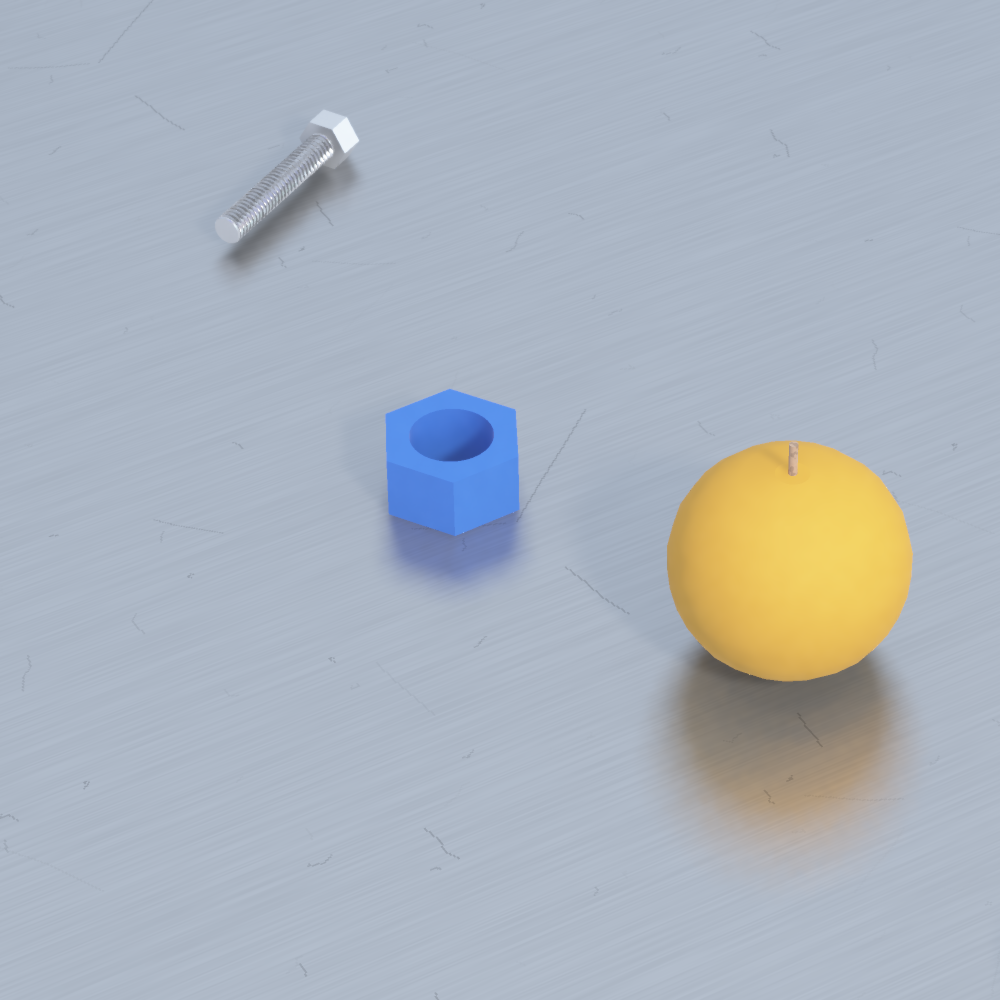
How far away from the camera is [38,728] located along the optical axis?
1.10 m

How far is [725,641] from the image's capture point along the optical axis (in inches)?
42.53

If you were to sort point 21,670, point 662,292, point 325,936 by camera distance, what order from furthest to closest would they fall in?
1. point 662,292
2. point 21,670
3. point 325,936

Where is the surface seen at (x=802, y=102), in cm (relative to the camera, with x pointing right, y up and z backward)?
(10.2, 13.3, -133.1)

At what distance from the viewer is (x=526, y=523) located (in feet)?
3.81

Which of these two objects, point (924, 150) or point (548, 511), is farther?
point (924, 150)

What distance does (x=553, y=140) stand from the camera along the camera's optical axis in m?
1.32

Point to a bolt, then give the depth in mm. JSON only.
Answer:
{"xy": [314, 152], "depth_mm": 1293}

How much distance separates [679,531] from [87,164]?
313 mm

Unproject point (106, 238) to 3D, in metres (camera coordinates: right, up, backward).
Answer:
(-0.127, 0.084, -1.277)

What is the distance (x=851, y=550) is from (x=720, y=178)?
0.847ft

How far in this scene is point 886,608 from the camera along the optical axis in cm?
108.0

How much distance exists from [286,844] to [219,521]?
0.453 ft

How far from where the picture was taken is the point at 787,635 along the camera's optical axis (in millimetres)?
1071

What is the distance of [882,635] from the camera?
3.572ft

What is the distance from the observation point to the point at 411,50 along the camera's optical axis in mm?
1359

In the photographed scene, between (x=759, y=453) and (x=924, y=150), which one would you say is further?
(x=924, y=150)

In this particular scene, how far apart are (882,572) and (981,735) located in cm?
5.5
